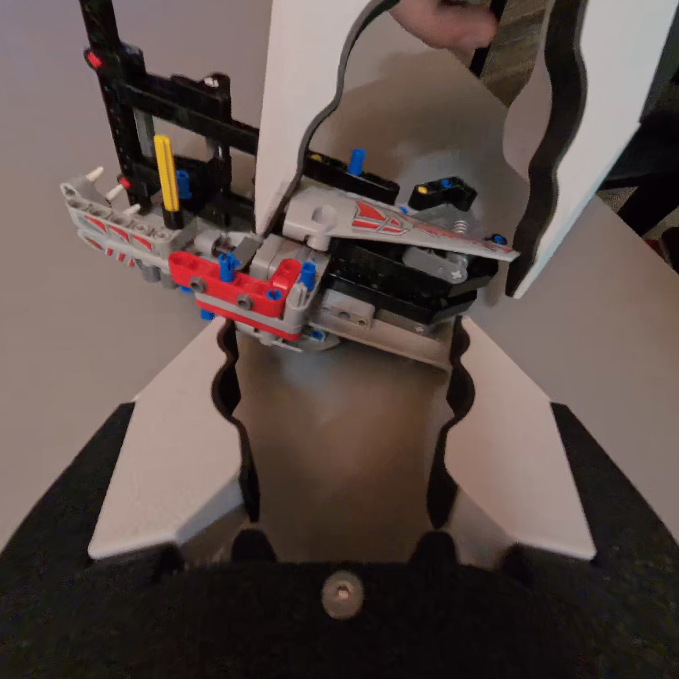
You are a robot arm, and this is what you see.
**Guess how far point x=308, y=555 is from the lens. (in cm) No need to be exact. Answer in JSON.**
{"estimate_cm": 13}

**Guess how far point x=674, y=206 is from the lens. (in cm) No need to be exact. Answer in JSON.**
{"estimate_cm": 37}

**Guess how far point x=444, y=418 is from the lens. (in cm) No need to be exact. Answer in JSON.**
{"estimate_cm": 16}

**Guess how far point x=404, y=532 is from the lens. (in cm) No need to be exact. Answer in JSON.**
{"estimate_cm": 14}

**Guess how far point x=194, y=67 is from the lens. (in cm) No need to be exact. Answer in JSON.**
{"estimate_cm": 24}

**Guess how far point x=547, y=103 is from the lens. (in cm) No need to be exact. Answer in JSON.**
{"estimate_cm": 13}

